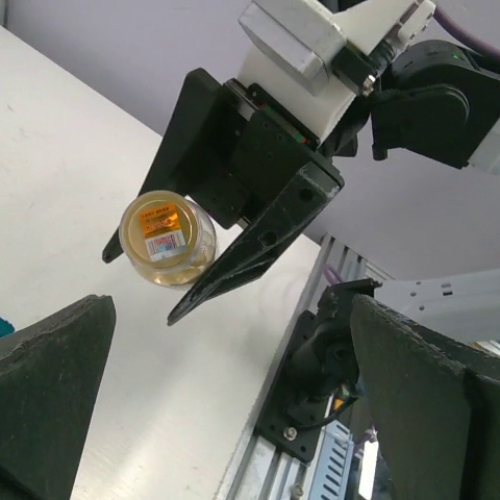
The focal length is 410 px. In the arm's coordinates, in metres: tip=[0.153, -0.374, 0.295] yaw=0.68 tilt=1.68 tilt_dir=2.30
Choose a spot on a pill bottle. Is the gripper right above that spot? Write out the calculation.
Pill bottle: pixel (168, 233)
Where the gripper would land: below the picture
Offset right in the picture ≈ -0.022 m
Offset up in the picture ≈ 0.051 m
Picture right, in the arm's axes = (cos(yaw), sin(yaw)) = (cos(0.68), sin(0.68)) = (0.778, 0.629)
Picture up, in the arm's axes = (-sin(yaw), cos(yaw)) = (-0.629, 0.778)
Move = offset right × picture right + offset up × picture up = -0.022 × (0.778, 0.629) + 0.051 × (-0.629, 0.778) = (-0.049, 0.026) m
Goal = tip + move = (0.153, -0.374) + (-0.049, 0.026) = (0.104, -0.348) m
Length of the move = √((-0.049)² + 0.026²) = 0.055 m
Lined up (within 0.02 m)? 0.055 ≥ 0.02, so no
